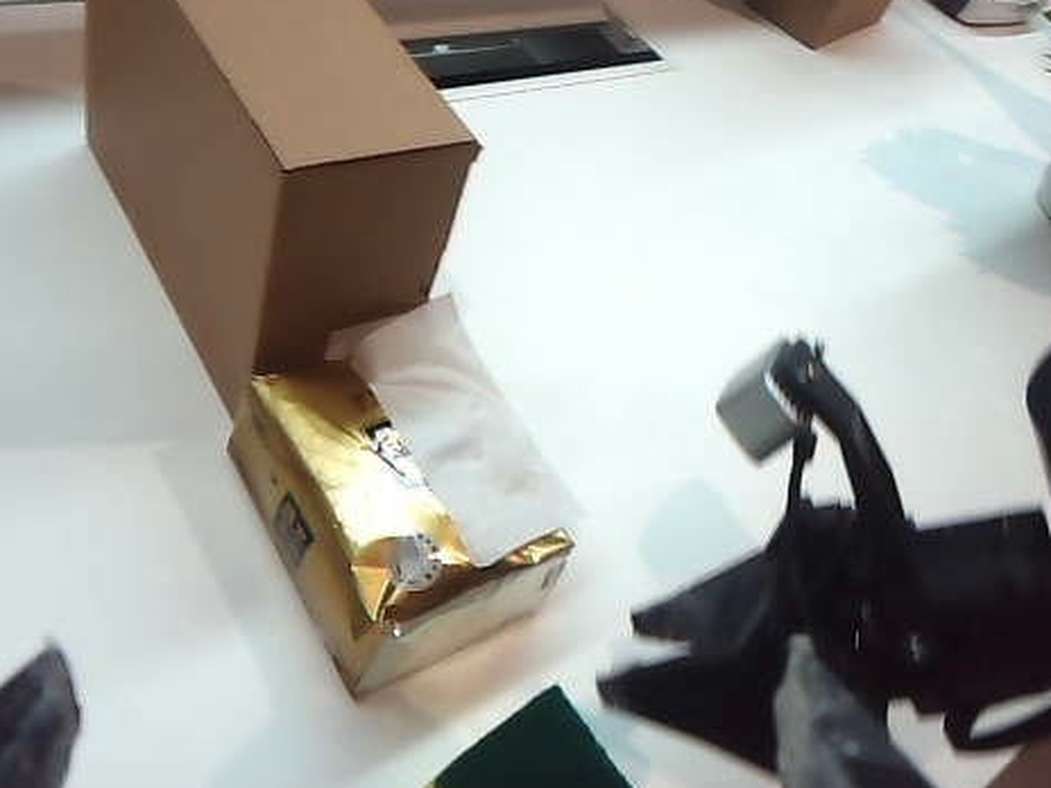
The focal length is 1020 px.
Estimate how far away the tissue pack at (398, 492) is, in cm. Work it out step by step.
Real size: about 14.0 cm
Endpoints: (333, 362), (473, 642)
Apparent size = sqrt((473 - 333)^2 + (642 - 362)^2) = 313 px
Distance = focal length * real size / apparent size = 1020 * 14.0 / 313 = 45.6 cm
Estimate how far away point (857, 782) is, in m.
0.079
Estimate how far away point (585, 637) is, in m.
0.485
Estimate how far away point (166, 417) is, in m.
0.501
